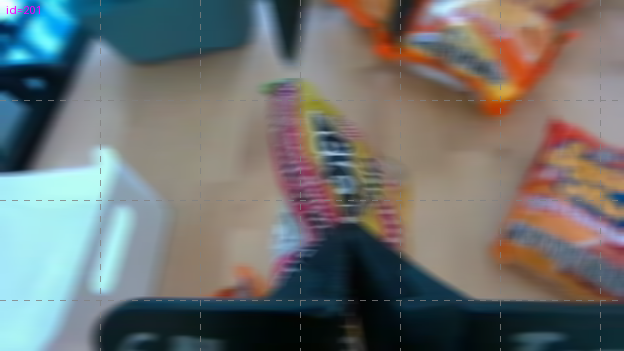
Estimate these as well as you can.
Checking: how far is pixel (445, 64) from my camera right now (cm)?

about 27.6cm

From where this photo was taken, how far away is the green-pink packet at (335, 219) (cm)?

about 11.2cm

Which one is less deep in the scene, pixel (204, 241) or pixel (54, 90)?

pixel (204, 241)

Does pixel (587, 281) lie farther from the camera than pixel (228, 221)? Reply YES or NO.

NO

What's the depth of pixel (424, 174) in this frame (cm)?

about 26.5cm

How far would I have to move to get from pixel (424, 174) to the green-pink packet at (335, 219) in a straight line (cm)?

about 17.6cm

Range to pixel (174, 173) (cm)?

about 31.0cm

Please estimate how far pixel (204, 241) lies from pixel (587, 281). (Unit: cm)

about 26.8cm

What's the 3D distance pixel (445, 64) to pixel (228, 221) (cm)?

about 23.4cm

